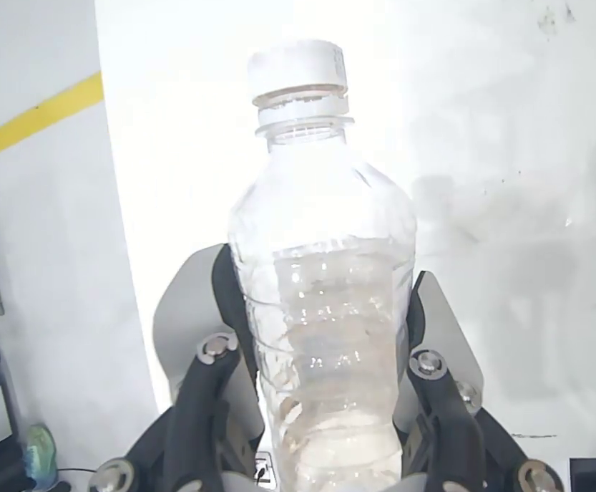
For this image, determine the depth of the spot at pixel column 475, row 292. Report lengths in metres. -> 0.246 m.
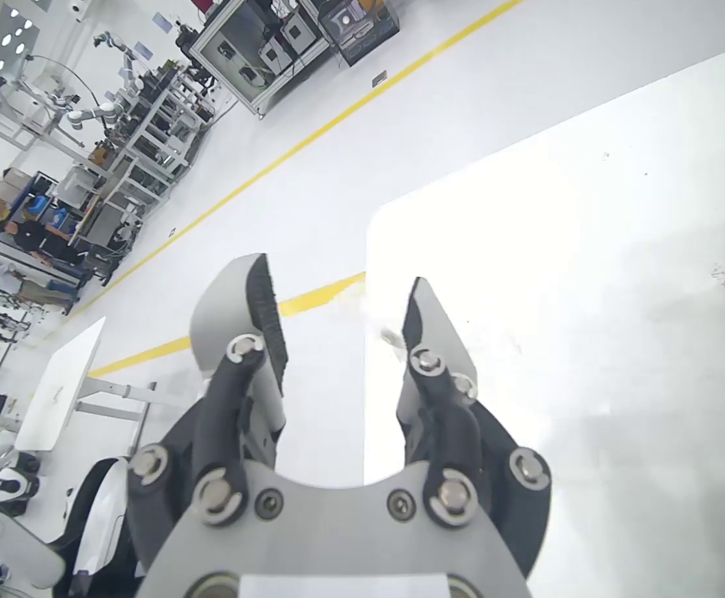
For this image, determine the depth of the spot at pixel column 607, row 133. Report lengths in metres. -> 0.402 m.
